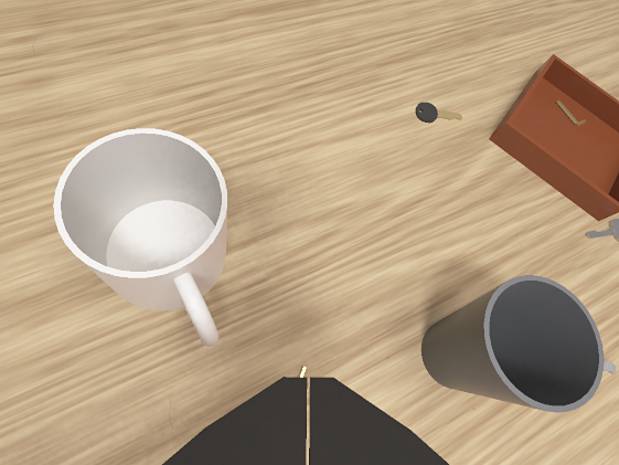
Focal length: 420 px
Operator: From where this photo was taken, how far away is the point at x=512, y=103? Give it in cm. Just the number.
Robot: 41.3
Operator: From where this photo was taken, how far away is the mug @ x=148, y=220? Give it in cm. Just the number.
Robot: 29.7
Operator: From where this photo was taken, how far away is the point at x=338, y=413? Give it in cm. Just the number.
Robot: 8.4
Operator: From where this photo was taken, how far away is the cup @ x=523, y=345? Give it in cm. Just the number.
Robot: 27.5
Operator: From where this photo was taken, how far away is the hex key @ x=569, y=115? Give it in cm. Just the number.
Robot: 41.4
Operator: From where this photo was taken, how far away is the point at x=394, y=288? Give it in cm. Just the number.
Robot: 32.0
Operator: hey which is further back, the tray @ x=584, y=146 or the point at x=230, y=309
Robot: tray @ x=584, y=146
